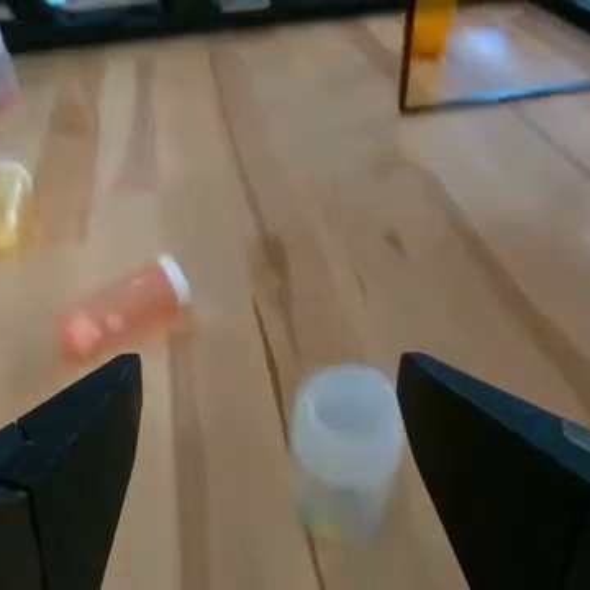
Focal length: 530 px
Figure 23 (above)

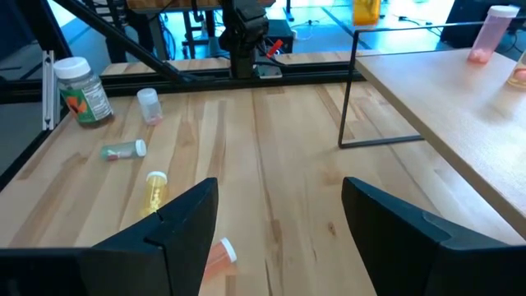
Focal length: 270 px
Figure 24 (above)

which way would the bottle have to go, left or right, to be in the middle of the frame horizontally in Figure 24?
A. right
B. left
A
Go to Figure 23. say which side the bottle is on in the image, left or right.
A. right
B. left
B
